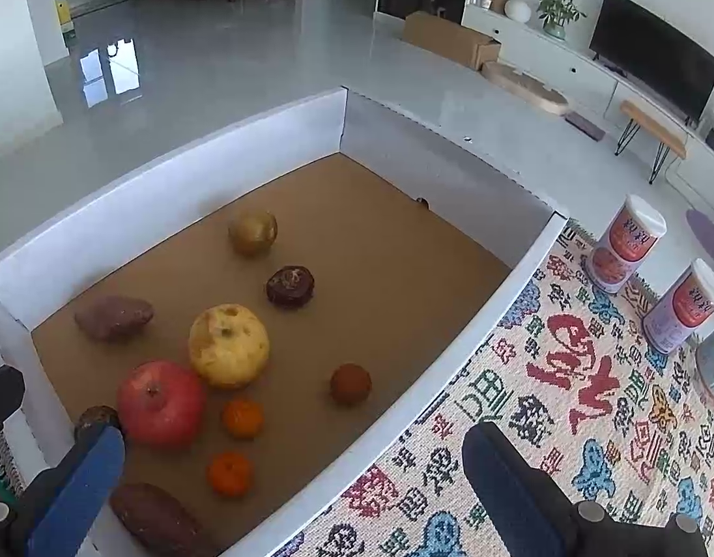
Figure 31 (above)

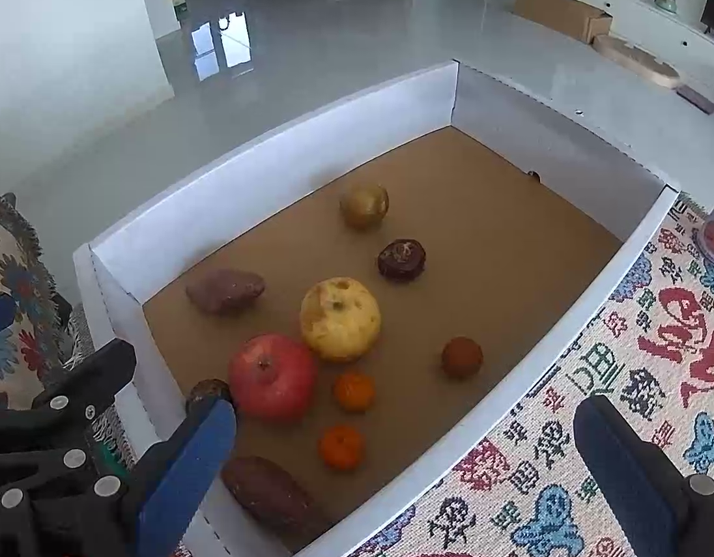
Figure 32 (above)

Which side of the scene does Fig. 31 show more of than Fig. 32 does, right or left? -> right
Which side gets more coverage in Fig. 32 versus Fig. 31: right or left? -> left
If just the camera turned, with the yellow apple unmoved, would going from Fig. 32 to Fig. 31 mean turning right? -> yes
